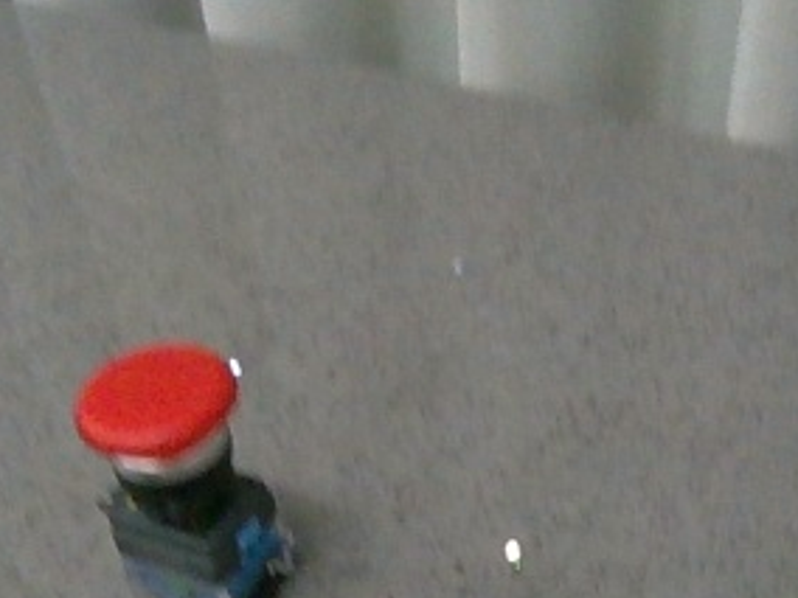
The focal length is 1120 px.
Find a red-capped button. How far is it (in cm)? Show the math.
Location: (158, 400)
Edges: (77, 401), (234, 401)
Apparent span = 234 - 77 = 157 px
Physical span ≈ 3.7 cm
Distance from the camera = focal length · physical span / apparent span = 1120 · 3.7 / 157 = 26.4 cm
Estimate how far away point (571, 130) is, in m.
0.51
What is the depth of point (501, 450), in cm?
35.8
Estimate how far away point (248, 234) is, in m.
0.45
